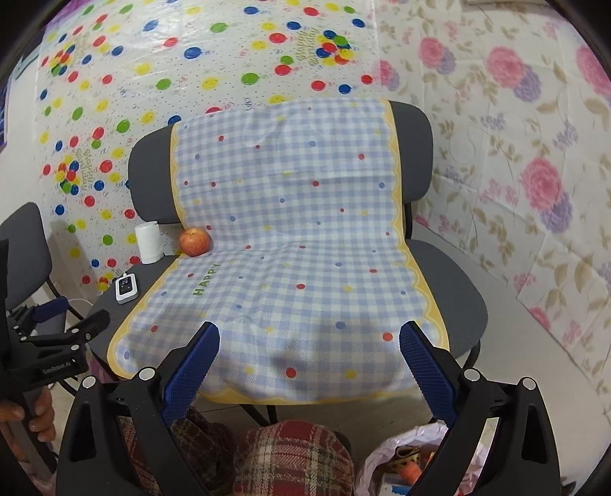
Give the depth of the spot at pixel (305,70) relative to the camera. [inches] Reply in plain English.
Looking through the camera, the spot at pixel (305,70) is about 22.5 inches away.
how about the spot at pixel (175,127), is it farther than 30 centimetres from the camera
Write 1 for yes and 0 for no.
1
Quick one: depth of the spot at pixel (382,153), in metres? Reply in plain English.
In this image, the depth of the spot at pixel (382,153) is roughly 0.500 metres.
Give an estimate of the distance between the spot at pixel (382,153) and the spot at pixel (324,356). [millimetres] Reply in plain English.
Measured in 3D, the distance from the spot at pixel (382,153) to the spot at pixel (324,356) is 461 millimetres.
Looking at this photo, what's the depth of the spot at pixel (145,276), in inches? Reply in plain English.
From the lens, the spot at pixel (145,276) is about 19.5 inches away.
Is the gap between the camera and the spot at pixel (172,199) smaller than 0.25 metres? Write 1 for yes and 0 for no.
0
